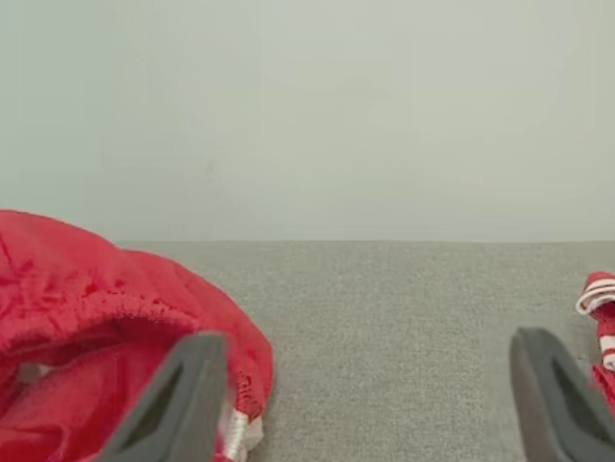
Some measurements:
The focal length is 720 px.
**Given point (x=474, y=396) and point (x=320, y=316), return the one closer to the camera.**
Point (x=474, y=396).

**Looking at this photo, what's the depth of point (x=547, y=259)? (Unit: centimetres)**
45.5 cm.

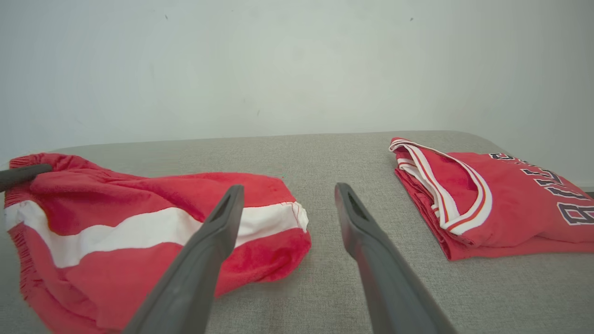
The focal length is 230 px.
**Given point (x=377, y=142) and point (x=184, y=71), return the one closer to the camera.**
Point (x=377, y=142).

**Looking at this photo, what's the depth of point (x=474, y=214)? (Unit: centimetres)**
21.3 cm.

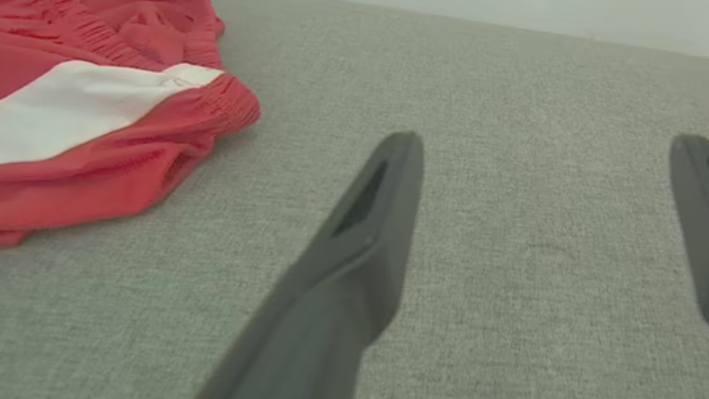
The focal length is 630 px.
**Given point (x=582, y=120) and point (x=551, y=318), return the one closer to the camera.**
Point (x=551, y=318).

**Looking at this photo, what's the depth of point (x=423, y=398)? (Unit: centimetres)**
20.3 cm.

